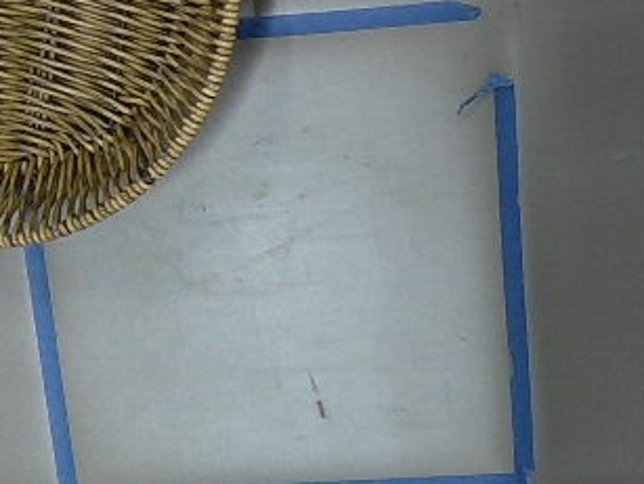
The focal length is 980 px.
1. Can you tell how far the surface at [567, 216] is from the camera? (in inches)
18.3 in
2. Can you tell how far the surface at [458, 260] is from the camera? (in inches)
18.8 in
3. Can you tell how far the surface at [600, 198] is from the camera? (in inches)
18.2 in
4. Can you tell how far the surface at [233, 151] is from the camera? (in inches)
19.0 in
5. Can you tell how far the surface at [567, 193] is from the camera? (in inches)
18.2 in
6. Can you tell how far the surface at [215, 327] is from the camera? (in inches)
19.9 in
